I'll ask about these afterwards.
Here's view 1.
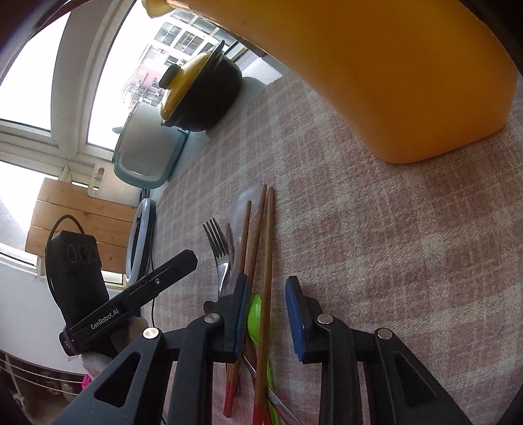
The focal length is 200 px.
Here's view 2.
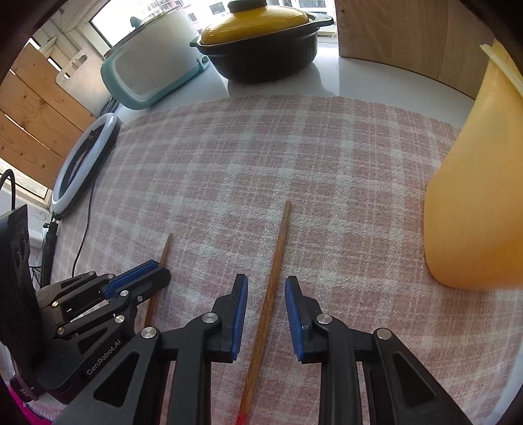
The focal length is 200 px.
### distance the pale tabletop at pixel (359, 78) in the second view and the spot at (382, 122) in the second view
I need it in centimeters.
9.2 cm

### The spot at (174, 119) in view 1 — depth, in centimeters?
26.0 cm

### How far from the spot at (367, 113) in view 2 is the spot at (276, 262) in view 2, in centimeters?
17.3 cm

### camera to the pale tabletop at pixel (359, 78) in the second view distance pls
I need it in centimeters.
18.5 cm

